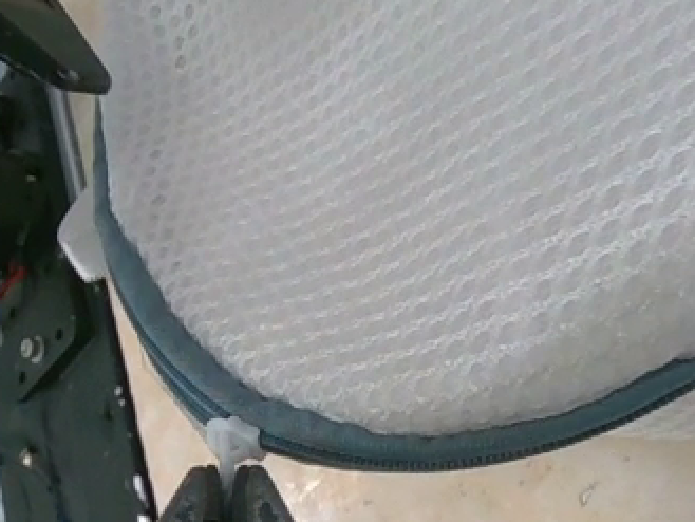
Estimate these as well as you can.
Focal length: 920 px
- distance from camera to the spot at (119, 261): 7 inches
- the spot at (220, 370) vs the spot at (543, 241) nearer camera: The spot at (543, 241)
- camera-nearest of the spot at (140, 389) and the spot at (241, 87): The spot at (241, 87)
- the spot at (645, 345) / the spot at (220, 370) distance: 3 inches
- the spot at (218, 174) camera distance: 6 inches
- the spot at (645, 345) observed depth: 4 inches
- the spot at (119, 261) → the spot at (218, 174) length: 1 inch
- the spot at (241, 87) to the spot at (140, 389) straight line: 10 inches
